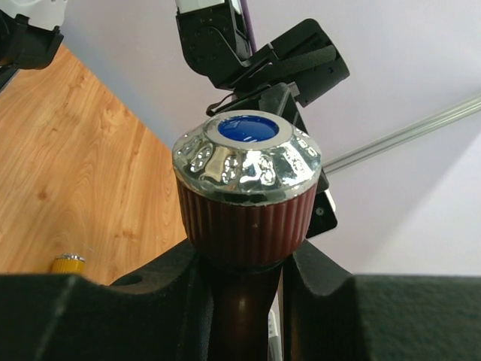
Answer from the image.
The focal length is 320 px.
| the ribbed knob @ x=246, y=158 span across | 3.3 centimeters. |
| the ribbed knob @ x=246, y=158 camera range | 7.2 centimeters. |
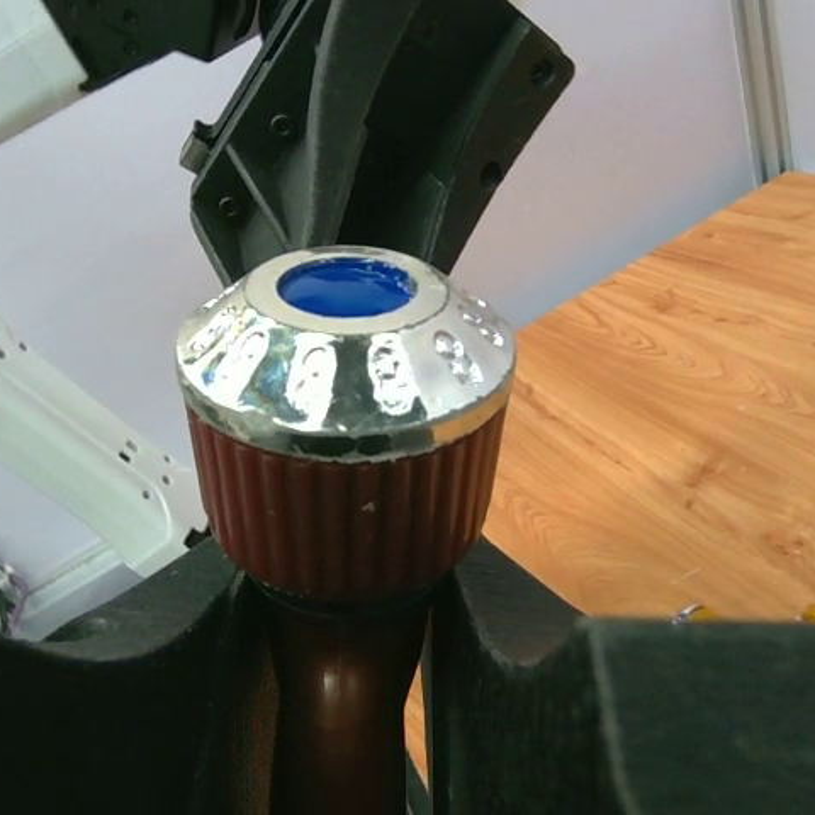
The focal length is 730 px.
| the ribbed knob @ x=348, y=360 camera range | 7.2 centimeters. |
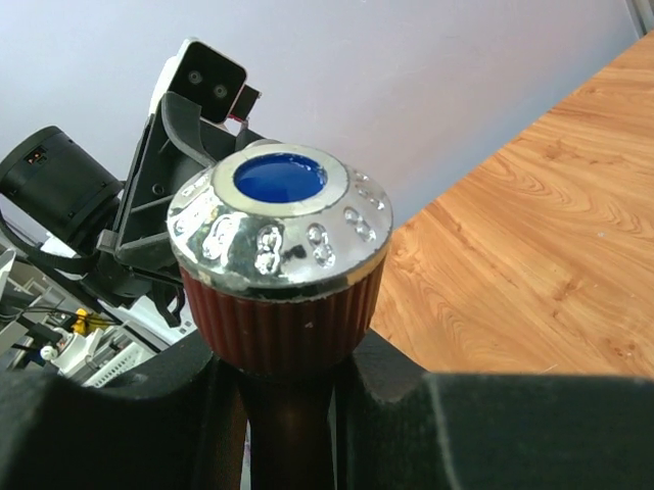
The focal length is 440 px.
| the ribbed round knob @ x=280, y=216 camera range | 7.3 centimeters. |
